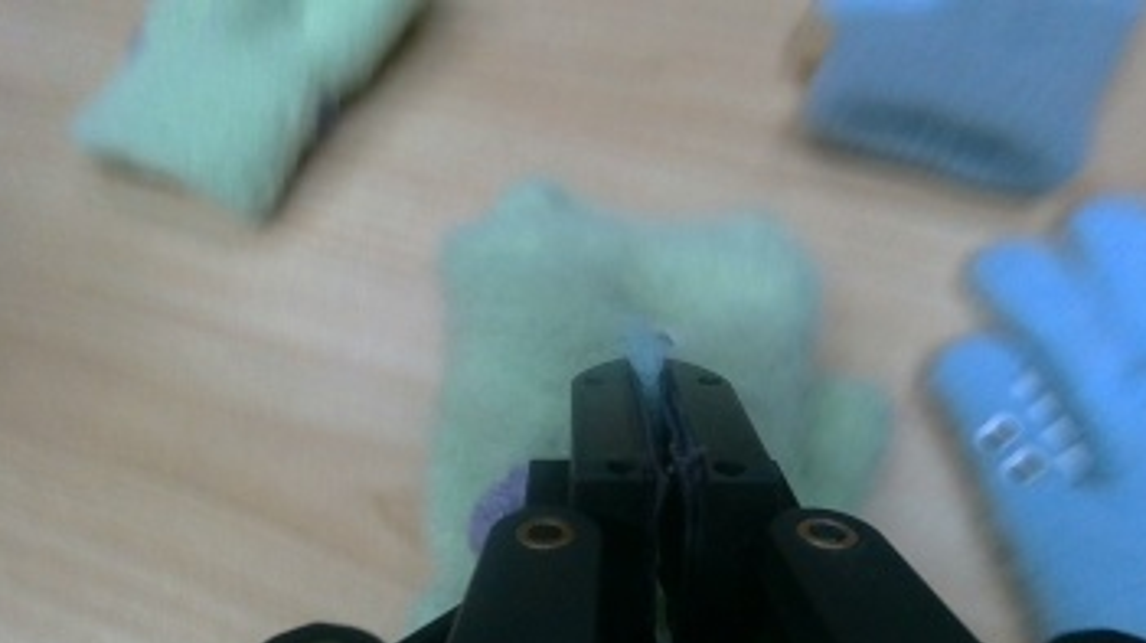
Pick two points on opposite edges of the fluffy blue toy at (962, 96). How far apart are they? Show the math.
Physical size ≈ 6.5 cm
Edge pixels: (811, 96), (1101, 96)
Size in the image = 1101 - 811 = 290 px
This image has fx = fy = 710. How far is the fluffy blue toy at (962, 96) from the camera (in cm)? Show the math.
Distance = focal length × physical size / size in the image = 710 × 6.5 / 290 = 15.9 cm
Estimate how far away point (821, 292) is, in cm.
15.2
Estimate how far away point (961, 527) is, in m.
0.13
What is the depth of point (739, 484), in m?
0.07
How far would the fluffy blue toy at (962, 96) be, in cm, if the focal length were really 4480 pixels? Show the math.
Distance = focal length × physical size / size in the image = 4480 × 6.5 / 290 = 100.4 cm
